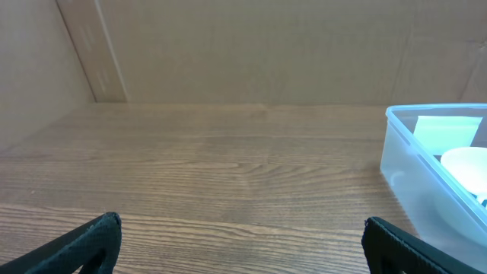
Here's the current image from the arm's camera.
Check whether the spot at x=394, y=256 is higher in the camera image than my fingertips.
no
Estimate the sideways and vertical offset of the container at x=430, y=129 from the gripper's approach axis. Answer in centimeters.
26 right, 7 down
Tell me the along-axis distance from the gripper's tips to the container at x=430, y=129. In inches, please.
9
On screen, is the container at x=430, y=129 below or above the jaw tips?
above
